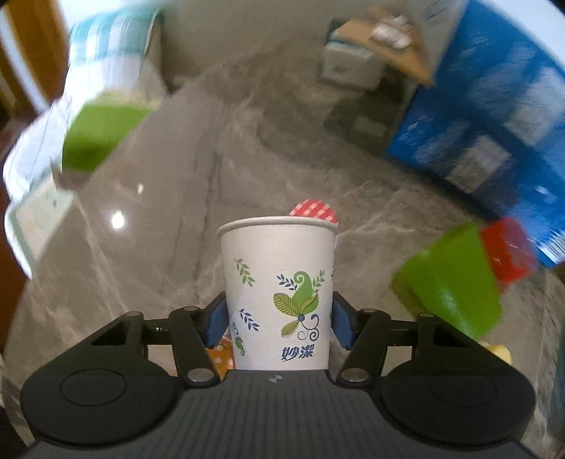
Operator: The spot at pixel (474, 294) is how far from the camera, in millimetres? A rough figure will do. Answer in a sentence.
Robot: The spot at pixel (474, 294) lies at roughly 148 mm from the camera.
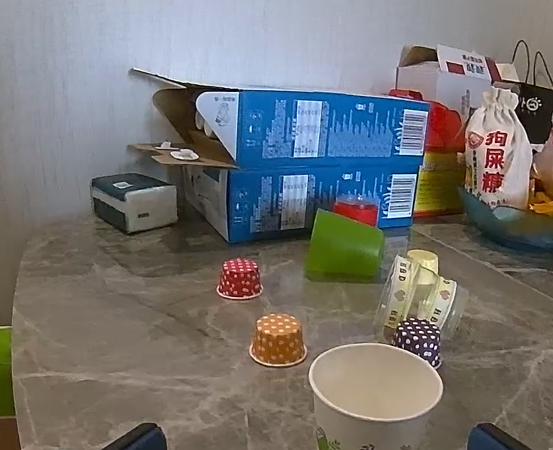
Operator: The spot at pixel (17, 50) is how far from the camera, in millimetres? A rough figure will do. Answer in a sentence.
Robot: The spot at pixel (17, 50) lies at roughly 685 mm from the camera.
